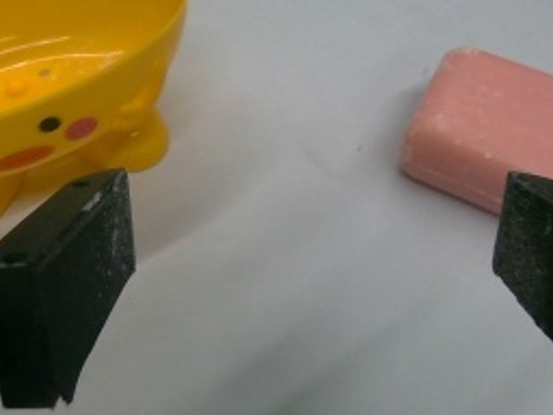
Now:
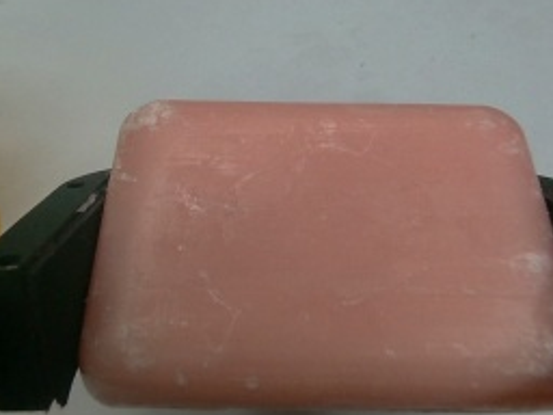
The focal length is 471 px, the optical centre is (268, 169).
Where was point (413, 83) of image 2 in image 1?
[513, 51]
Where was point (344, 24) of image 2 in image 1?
[448, 1]
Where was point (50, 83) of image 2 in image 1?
[198, 33]
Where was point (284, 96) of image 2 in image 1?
[401, 54]
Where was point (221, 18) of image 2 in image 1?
out of view
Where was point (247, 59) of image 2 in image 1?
[366, 24]
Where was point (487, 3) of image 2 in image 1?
out of view
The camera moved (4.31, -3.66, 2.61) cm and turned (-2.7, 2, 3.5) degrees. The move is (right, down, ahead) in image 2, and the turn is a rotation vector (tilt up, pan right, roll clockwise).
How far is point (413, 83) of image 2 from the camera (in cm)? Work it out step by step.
In image 1: (513, 51)
Lens distortion: small
Without the rotation = (513, 51) rotated by (2.7, -2, -3.5) degrees = (487, 15)
Shift in x = 487 - 413 = 74 px
Pixels from centre = 487 - 268 = 219 px
Depth = (focal length * move right - pixels from centre * move ahead) / shift = (471 * 4.31 - 219 * 2.61) / 74 = (2030.01 - 571.59) / 74 = 1458.42 / 74 = 19.7 cm
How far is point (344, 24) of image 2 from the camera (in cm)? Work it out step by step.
In image 1: (448, 1)
Lens distortion: small
Without the rotation = (448, 1) rotated by (2.7, -2, -3.5) degrees = (421, -33)
Shift in x = 421 - 344 = 77 px
Pixels from centre = 421 - 268 = 153 px
Depth = (focal length * move right - pixels from centre * move ahead) / shift = (471 * 4.31 - 153 * 2.61) / 77 = (2030.01 - 399.33) / 77 = 1630.68 / 77 = 21.2 cm
